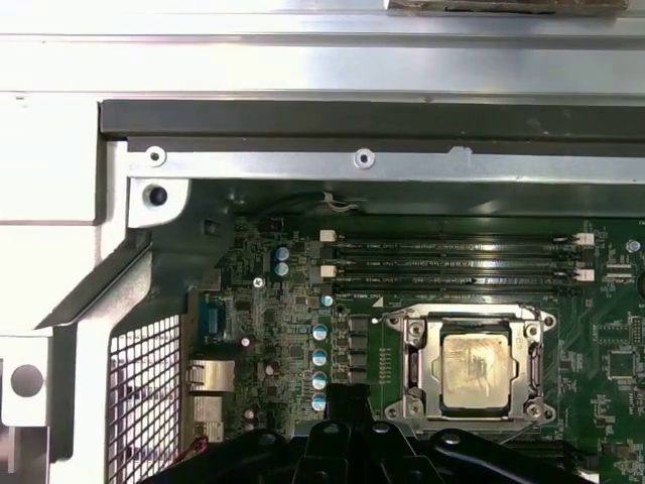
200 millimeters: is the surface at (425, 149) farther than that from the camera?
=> No
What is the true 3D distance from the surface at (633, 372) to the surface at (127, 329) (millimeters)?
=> 281 millimeters
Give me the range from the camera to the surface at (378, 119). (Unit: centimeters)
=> 9.4 centimeters
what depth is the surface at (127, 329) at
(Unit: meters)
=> 0.150 meters
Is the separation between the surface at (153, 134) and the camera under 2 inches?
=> No
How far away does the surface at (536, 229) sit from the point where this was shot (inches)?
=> 9.4 inches
